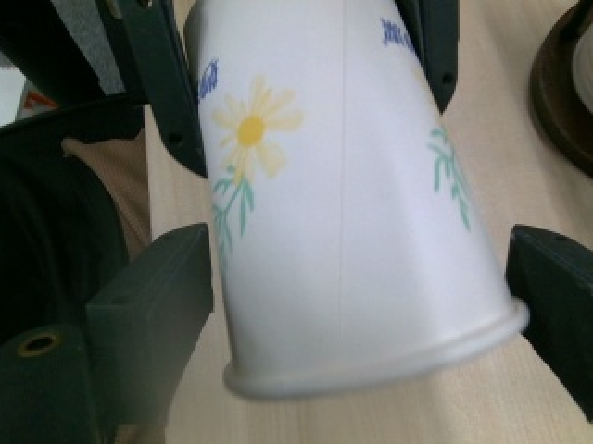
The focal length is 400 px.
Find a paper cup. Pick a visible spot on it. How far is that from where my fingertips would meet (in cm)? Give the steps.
Where the fingertips would meet: at (353, 244), depth ~ 11.2 cm
Paper cup: at (347, 195), depth ~ 7.0 cm
Forward = object depth - fingertip depth = 7.0 - 11.2 = -4.2 cm
Right of the fingertips ~ -0.4 cm
Down from the fingertips ~ -1.1 cm
Distance = sqrt(forward**2 + right**2 + down**2) = sqrt((-4.2)**2 + (-0.4)**2 + (-1.1)**2) = 4.4 cm
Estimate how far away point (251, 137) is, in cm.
7.6
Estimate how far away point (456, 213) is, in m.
0.07
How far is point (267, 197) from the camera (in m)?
0.07
